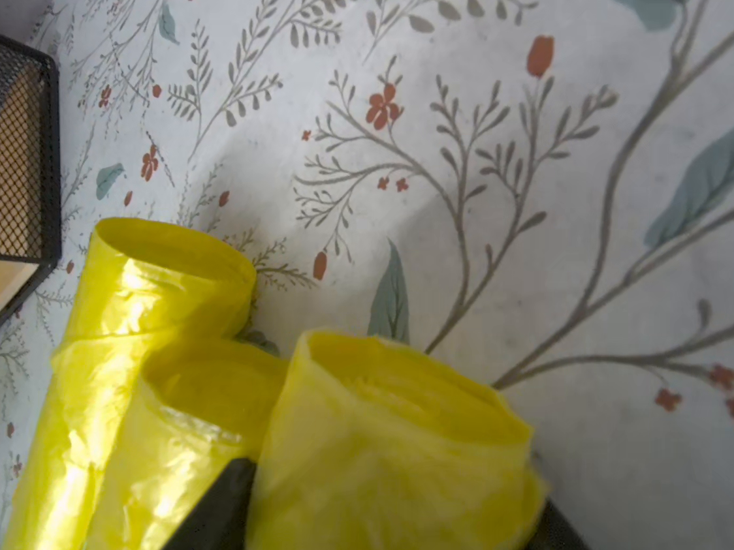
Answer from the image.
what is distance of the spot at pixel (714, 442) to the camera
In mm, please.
It's 84 millimetres away.

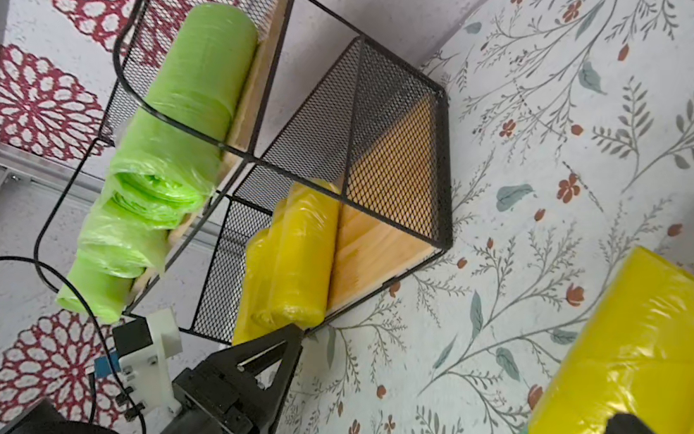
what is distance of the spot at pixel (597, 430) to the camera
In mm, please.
It's 167 millimetres away.

